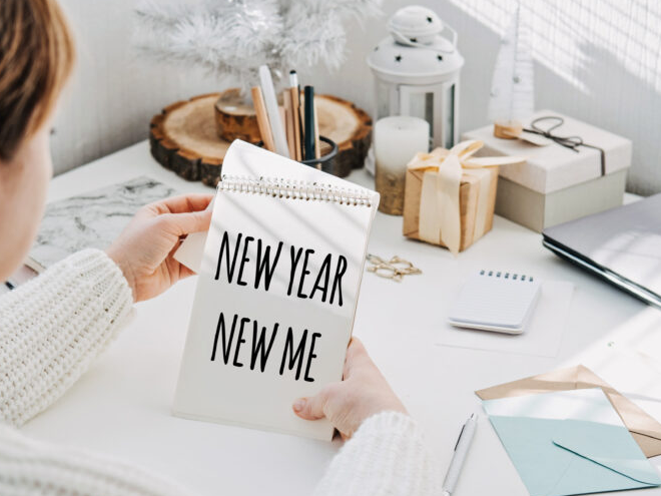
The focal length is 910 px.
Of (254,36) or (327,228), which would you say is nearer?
(327,228)

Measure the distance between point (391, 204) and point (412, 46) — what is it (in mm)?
232

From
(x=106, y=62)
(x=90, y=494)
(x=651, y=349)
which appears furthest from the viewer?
(x=106, y=62)

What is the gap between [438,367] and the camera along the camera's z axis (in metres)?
0.97

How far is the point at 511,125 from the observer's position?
1.28 metres

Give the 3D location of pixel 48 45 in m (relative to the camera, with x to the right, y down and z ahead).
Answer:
(-0.18, -0.13, 0.59)

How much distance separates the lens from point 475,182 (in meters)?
1.17

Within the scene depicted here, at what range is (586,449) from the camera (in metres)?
0.84

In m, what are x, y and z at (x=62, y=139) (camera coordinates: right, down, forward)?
(-0.43, -0.17, 1.45)

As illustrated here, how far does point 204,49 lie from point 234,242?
0.47m

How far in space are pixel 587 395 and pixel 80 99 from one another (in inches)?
36.8

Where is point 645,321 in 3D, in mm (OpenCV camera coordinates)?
(357, 83, 1046)

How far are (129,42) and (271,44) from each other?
317mm

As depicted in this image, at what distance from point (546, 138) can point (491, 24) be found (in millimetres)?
277

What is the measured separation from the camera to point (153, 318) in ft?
3.45

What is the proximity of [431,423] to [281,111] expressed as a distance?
20.6 inches

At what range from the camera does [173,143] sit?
141cm

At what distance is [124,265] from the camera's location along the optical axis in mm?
997

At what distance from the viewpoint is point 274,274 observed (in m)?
0.91

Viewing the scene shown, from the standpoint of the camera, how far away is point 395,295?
1.11m

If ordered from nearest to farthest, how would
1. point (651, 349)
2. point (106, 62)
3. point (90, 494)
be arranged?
point (90, 494)
point (651, 349)
point (106, 62)

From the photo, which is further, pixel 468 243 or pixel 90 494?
pixel 468 243

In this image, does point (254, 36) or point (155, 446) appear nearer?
point (155, 446)
